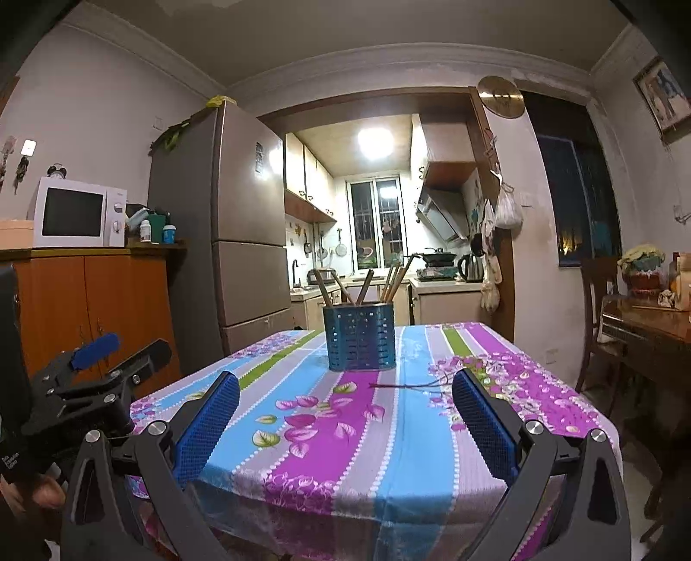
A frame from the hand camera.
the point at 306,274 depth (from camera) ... 346 cm
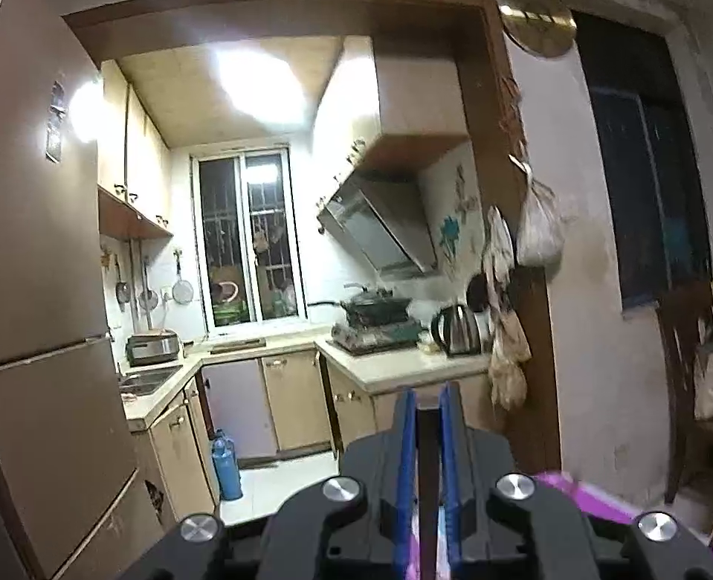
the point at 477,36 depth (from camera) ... 146 cm
